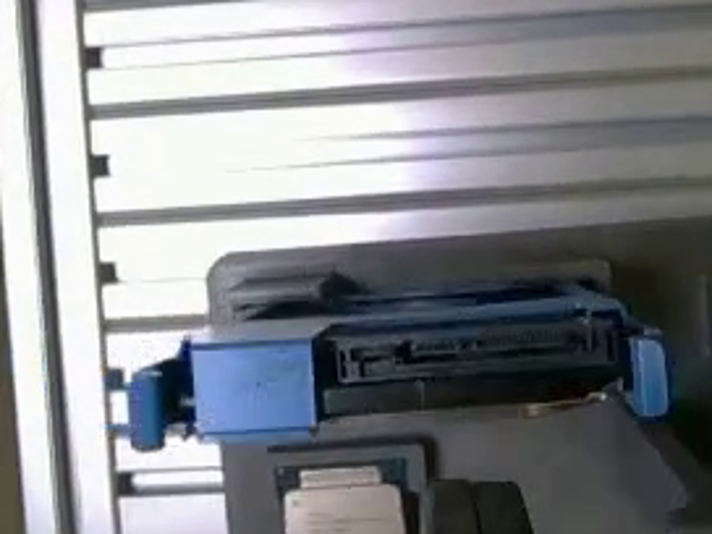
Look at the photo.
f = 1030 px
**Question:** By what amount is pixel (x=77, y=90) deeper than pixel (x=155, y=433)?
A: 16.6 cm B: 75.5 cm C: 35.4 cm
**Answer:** A: 16.6 cm

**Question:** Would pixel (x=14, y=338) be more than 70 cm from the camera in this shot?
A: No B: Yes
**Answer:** A: No

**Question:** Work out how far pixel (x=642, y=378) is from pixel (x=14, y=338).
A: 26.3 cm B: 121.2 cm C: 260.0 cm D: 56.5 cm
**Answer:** A: 26.3 cm

